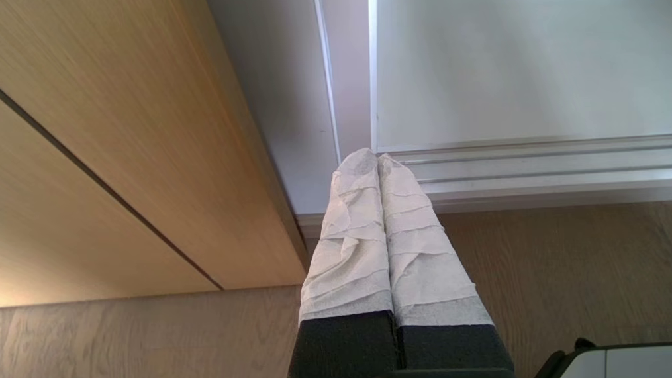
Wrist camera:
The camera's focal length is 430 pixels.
Question: Is the point at (290, 36) more in the foreground than the point at (149, 355)? (yes/no)
Answer: Yes.

Question: Guess how far the point at (183, 144) is from the lens. I need it in cm.
Answer: Roughly 34 cm.

Question: At what distance from the camera does the point at (339, 110) appear in cm?
Answer: Roughly 52 cm.

Question: Of the point at (587, 199) and the point at (244, 150), which has the smaller depth?
Answer: The point at (244, 150).

Question: How far away from the viewer does the point at (574, 247) sit in cm?
Answer: Roughly 79 cm.

Question: Find the distance between the point at (587, 199) and the point at (149, 355). I need it in cm.
Answer: Roughly 84 cm.

